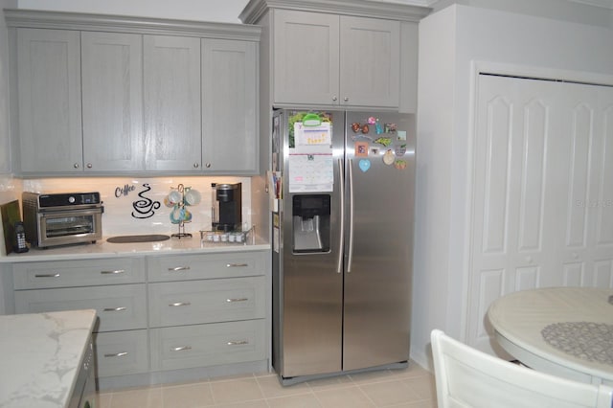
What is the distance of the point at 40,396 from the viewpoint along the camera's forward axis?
120 centimetres

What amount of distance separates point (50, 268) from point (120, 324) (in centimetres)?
53

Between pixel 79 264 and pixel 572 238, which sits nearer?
pixel 79 264

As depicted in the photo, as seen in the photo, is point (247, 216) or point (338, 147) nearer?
point (338, 147)

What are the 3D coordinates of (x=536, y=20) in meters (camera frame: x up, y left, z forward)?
(1.25, -1.57, 3.33)

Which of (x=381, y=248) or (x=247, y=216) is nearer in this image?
(x=381, y=248)

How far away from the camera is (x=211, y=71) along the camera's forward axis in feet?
11.0

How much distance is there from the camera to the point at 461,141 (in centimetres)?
315

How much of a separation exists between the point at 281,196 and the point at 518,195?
5.35 feet

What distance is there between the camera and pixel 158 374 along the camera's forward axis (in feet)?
10.4

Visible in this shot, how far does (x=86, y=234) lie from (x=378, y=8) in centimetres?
246

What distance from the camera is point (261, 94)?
135 inches

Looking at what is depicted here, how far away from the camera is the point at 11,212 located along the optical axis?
297 centimetres

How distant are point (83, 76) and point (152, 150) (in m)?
0.63

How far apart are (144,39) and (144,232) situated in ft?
4.47

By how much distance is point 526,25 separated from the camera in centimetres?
330

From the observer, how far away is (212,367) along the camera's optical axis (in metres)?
3.28

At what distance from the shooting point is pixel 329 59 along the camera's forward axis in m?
3.27

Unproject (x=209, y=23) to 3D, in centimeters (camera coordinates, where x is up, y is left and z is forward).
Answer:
(120, 65, 326)

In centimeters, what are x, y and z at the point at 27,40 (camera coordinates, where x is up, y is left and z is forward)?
(102, 174, 305)

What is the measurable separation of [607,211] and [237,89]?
2889mm
